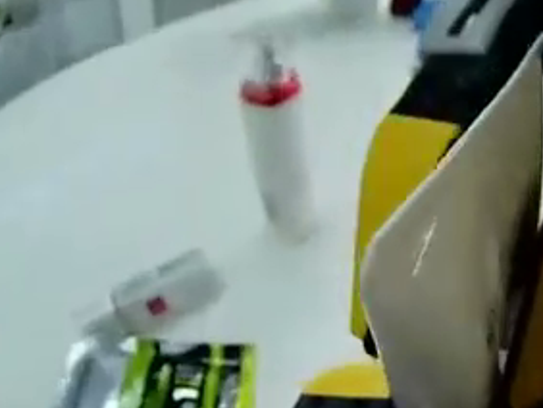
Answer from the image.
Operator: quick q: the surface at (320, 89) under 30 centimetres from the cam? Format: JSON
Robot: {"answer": false}
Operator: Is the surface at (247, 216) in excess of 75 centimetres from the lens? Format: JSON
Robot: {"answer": false}
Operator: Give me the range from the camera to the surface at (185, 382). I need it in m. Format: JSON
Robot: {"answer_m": 0.251}
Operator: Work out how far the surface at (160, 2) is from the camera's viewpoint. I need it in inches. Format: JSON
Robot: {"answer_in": 120.4}
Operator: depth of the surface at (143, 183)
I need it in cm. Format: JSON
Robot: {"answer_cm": 45.4}
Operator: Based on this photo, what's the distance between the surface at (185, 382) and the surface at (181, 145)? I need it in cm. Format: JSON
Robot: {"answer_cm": 32.3}
